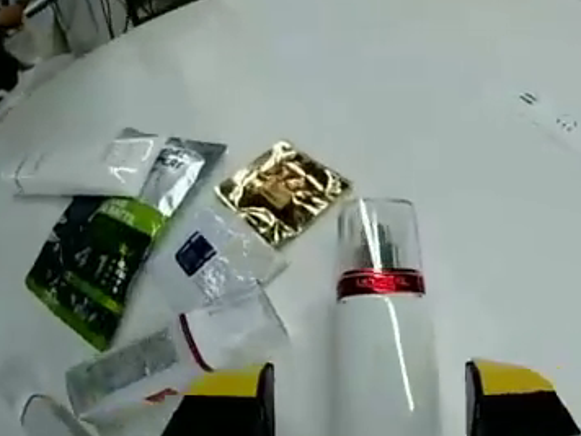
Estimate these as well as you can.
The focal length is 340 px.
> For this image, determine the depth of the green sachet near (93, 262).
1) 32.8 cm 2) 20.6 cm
2)
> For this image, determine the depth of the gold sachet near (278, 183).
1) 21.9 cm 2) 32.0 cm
1)
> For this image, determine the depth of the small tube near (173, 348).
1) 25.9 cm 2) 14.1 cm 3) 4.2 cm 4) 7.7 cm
2)
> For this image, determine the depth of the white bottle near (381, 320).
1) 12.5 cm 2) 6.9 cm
1)
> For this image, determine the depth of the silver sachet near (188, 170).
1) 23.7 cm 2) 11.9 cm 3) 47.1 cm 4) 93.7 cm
1)
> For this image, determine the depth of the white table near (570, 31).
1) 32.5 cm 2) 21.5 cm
1)
